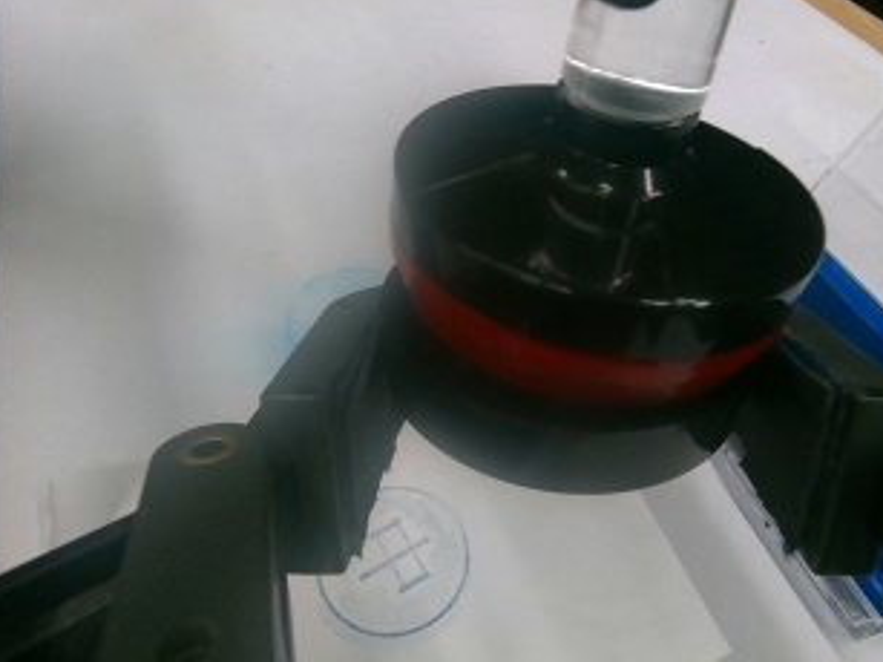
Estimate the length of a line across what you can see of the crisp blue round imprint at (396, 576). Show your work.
True size ≈ 3.6 cm
Endpoints: (360, 628), (445, 508)
Size in the image = √((445 - 360)² + (628 - 508)²) = 147 px
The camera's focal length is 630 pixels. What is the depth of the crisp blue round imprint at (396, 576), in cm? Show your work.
Distance = focal length × true size / size in the image = 630 × 3.6 / 147 = 15.4 cm
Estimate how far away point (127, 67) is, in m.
0.29
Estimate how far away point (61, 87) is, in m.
0.27
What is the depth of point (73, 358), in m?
0.19
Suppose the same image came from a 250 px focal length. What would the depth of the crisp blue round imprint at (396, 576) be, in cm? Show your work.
Distance = focal length × true size / size in the image = 250 × 3.6 / 147 = 6.1 cm
